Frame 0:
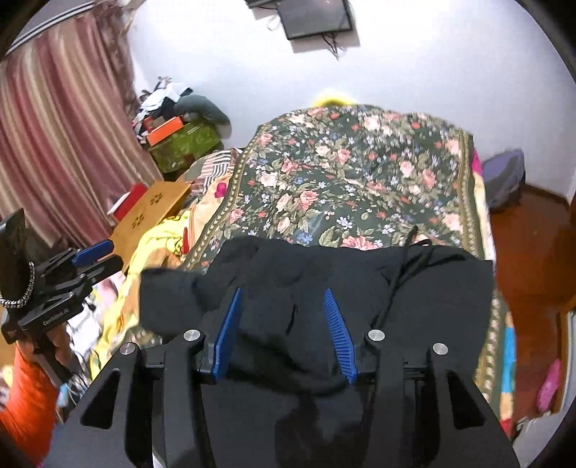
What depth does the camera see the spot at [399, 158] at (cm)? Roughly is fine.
52

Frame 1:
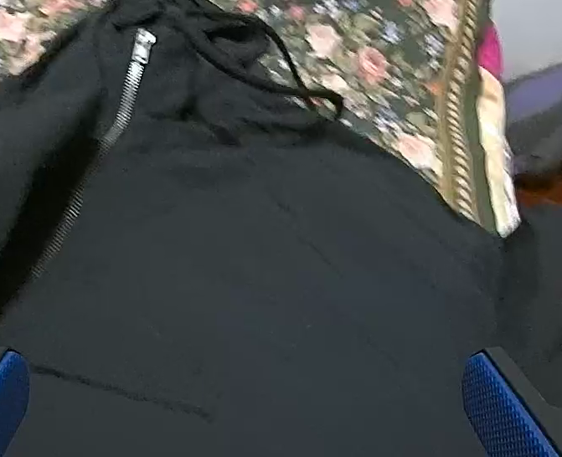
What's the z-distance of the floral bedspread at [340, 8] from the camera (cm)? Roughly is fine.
61

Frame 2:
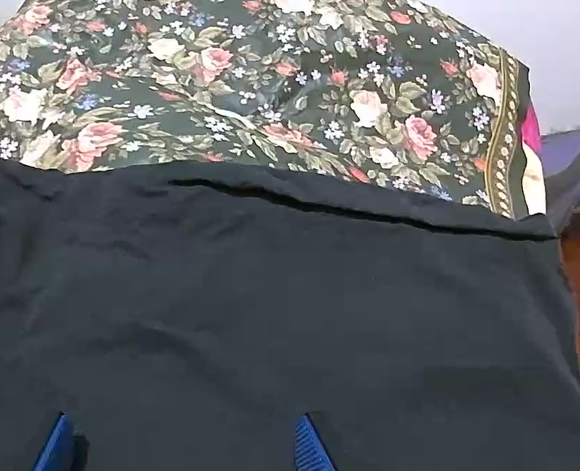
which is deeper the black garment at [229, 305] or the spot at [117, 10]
spot at [117, 10]

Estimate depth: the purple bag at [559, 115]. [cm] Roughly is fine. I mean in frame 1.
121

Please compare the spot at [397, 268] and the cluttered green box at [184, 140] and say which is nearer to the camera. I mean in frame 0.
spot at [397, 268]

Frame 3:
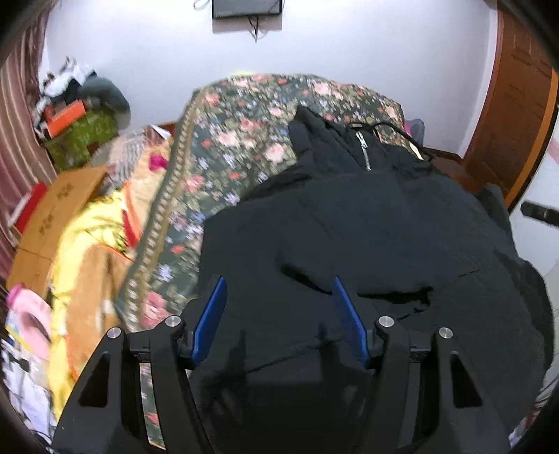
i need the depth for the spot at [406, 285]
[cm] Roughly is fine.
18

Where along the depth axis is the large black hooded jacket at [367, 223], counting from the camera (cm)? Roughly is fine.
25

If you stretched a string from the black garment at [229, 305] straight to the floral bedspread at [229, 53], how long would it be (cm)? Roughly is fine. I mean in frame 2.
42

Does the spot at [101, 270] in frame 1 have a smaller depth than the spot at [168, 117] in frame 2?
yes

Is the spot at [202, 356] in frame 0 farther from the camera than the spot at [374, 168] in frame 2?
no

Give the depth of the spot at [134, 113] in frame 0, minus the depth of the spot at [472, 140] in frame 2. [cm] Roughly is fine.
97

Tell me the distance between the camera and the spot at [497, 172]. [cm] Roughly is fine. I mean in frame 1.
57

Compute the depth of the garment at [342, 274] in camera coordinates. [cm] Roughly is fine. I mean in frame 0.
26

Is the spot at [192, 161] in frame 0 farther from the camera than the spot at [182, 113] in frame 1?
yes

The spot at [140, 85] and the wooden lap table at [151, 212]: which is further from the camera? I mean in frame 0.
spot at [140, 85]

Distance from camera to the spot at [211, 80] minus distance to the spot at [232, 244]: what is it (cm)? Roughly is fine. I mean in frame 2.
31

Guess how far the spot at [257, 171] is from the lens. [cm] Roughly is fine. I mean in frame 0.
62

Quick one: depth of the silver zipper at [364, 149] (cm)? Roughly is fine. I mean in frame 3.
30

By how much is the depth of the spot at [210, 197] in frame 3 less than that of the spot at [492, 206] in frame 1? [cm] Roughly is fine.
11

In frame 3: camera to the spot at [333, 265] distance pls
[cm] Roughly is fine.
22

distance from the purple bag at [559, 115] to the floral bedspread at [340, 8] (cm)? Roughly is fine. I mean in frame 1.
89

